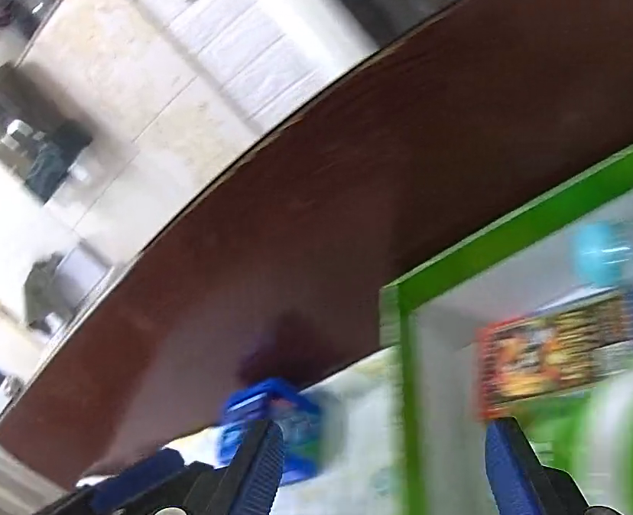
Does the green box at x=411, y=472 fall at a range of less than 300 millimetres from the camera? Yep.
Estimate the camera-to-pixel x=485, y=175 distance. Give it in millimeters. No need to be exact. 233 millimetres.
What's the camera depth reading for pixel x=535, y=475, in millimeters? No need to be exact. 81 millimetres.
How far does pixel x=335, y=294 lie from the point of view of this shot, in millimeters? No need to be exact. 291 millimetres.
